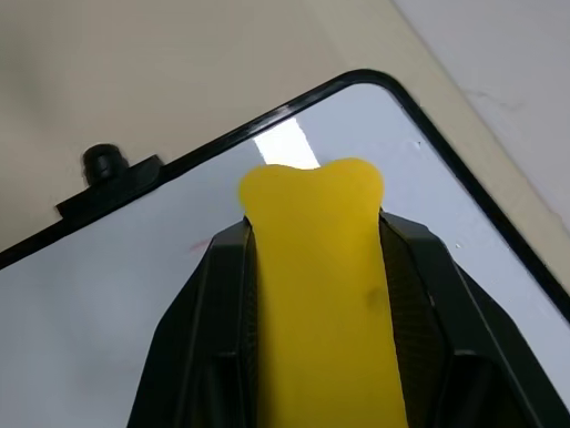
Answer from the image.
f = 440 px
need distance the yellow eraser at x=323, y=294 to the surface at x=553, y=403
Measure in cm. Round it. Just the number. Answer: 4
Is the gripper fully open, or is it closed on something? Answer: Closed on a yellow object
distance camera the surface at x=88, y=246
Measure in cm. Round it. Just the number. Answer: 12
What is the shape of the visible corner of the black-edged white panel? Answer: A rounded corner
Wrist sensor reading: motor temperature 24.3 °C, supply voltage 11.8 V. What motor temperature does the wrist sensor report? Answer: 24.3 °C
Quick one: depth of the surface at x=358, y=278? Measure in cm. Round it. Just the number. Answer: 9
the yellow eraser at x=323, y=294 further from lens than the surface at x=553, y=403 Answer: yes
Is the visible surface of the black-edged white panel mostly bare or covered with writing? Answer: The visible white surface is mostly bare.
